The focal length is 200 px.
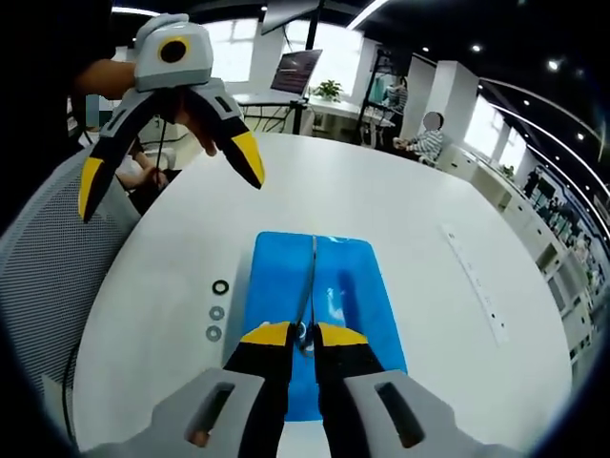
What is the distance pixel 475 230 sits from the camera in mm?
410

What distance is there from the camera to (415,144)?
175.9 cm

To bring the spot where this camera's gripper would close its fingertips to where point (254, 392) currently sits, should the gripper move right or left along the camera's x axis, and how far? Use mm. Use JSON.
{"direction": "left", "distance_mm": 21}

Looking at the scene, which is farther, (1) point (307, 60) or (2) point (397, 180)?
(1) point (307, 60)

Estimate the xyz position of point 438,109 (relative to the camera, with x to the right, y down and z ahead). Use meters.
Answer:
(2.528, -2.361, 2.674)

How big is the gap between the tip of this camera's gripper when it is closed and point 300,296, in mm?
85

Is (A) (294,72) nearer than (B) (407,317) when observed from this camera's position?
No

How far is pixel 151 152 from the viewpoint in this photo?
754 millimetres

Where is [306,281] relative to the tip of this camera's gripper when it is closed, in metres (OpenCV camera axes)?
(-0.004, -0.007, 0.099)

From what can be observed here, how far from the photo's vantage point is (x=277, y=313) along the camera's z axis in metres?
0.191

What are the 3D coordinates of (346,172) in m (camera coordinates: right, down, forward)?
(0.100, -0.153, 0.483)

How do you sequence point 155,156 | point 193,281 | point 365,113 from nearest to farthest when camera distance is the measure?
point 193,281 → point 155,156 → point 365,113

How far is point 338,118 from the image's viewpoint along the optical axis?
2474 mm

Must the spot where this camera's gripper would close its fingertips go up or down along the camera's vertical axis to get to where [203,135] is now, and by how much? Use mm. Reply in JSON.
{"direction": "up", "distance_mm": 166}

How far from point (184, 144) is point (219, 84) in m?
3.015

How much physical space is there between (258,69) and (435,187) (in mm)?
4093

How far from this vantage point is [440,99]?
255.7 centimetres

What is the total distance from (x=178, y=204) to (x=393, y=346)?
0.354 meters

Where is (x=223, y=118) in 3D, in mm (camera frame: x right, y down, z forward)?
(-70, -96, 140)

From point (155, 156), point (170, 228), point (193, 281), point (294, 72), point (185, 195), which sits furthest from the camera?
point (155, 156)

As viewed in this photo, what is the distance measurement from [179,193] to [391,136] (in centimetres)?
236.6

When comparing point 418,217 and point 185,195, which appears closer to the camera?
point 185,195

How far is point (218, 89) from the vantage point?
0.479 feet

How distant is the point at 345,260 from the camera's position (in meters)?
0.230

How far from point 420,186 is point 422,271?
14.43 inches

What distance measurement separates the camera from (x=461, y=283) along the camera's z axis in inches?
10.20

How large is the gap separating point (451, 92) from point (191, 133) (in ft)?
15.920
